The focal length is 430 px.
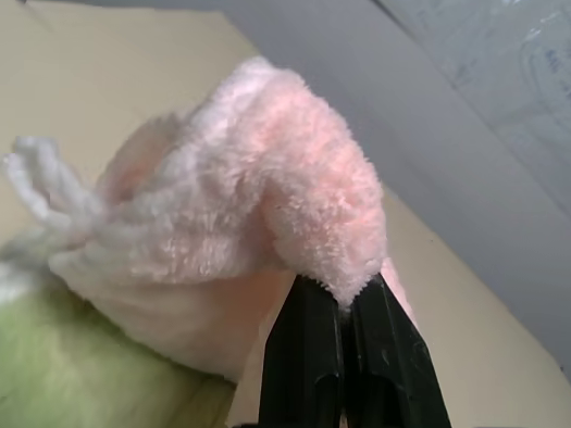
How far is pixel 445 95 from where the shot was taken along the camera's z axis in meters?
0.99

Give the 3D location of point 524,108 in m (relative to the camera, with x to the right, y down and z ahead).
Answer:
(0.553, -0.245, 0.979)

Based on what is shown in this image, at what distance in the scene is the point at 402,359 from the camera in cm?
7.9

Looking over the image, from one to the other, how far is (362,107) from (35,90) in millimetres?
840

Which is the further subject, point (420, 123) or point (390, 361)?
point (420, 123)

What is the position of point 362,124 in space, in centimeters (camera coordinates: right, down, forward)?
(18.7, -21.6, 104.0)

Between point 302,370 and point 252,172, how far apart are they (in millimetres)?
52

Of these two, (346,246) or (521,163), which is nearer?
(346,246)

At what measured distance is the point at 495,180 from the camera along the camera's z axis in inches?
41.10

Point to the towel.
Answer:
(240, 216)

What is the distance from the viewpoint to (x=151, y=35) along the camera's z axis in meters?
0.51

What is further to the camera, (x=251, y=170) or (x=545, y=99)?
(x=545, y=99)

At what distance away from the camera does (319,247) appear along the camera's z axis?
10.1 cm

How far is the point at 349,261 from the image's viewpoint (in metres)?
0.10

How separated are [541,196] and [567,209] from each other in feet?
0.24

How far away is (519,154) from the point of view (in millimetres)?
1016

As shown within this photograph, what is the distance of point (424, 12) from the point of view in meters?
0.94

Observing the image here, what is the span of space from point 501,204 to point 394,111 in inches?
14.31
